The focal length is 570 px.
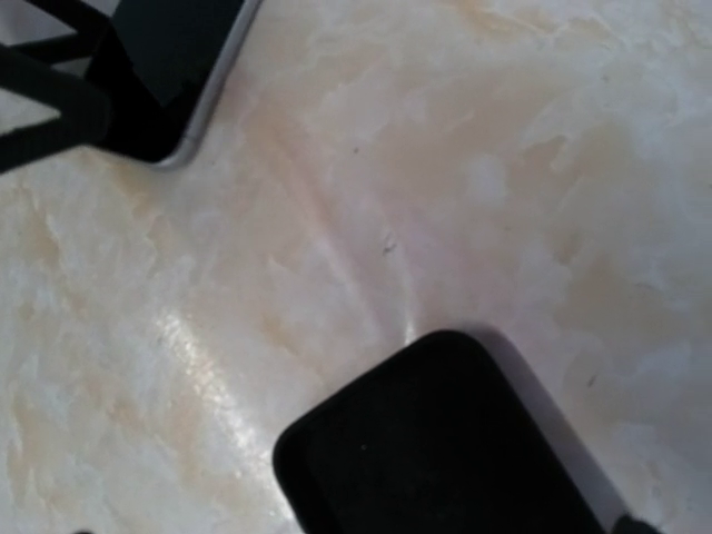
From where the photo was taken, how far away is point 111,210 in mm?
225

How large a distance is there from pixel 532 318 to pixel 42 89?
0.526 feet

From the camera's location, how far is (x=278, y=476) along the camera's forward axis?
0.171m

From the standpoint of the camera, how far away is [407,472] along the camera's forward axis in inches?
6.41

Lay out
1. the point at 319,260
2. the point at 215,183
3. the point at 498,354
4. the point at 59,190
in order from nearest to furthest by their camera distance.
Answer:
the point at 498,354
the point at 319,260
the point at 215,183
the point at 59,190

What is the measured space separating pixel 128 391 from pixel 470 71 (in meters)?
0.170

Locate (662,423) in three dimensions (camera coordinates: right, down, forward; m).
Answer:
(0.088, 0.044, 0.145)

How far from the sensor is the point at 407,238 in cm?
17.9

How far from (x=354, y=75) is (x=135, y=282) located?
11.5 centimetres

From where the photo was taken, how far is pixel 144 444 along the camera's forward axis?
20.1 centimetres

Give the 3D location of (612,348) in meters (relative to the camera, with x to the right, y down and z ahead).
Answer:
(0.075, 0.023, 0.153)

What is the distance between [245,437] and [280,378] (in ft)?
0.080

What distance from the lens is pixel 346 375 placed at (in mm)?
179

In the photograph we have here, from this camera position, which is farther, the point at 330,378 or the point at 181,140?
the point at 181,140

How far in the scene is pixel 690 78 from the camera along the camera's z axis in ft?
0.510

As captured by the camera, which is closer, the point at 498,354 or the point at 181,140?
the point at 498,354

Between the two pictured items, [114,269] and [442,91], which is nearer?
[442,91]

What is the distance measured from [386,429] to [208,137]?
0.128 meters

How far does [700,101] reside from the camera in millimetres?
154

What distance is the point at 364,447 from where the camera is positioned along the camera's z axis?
0.553 ft

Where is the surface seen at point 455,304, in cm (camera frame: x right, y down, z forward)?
(3.2, 1.1, 17.1)

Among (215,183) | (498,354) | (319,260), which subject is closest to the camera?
(498,354)
